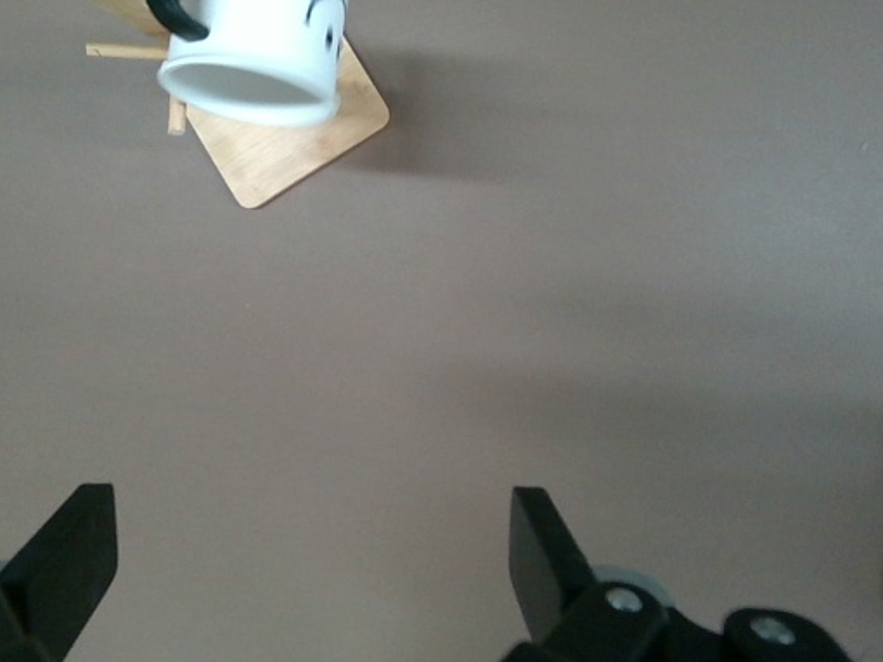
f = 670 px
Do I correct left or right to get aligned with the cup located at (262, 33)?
Left.
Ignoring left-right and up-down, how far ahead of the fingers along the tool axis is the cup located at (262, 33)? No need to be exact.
Approx. 16 cm.
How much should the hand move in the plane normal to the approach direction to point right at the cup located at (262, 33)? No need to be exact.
Left: 3 cm / up: 16 cm.
